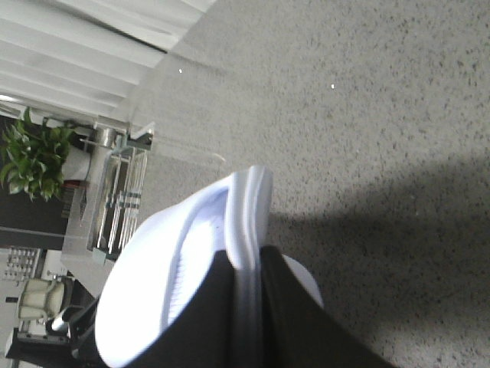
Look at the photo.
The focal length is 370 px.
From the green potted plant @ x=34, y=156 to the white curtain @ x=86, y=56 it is 66 centimeters.
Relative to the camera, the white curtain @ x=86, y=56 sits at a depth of 99 centimeters.
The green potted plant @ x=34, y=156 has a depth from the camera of 146 centimeters.
